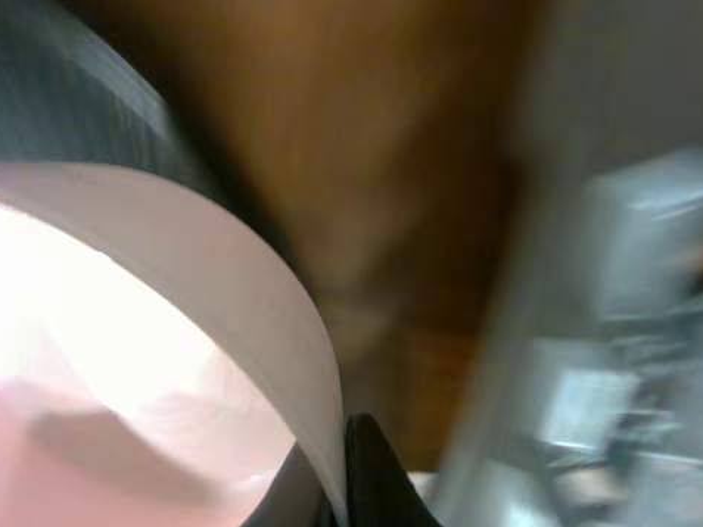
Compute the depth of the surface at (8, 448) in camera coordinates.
Approx. 12.4 cm.
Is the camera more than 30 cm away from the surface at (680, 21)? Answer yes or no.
No.
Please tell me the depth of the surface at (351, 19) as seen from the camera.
Approx. 14.6 cm.
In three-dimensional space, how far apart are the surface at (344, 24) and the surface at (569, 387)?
Approx. 15.7 cm.
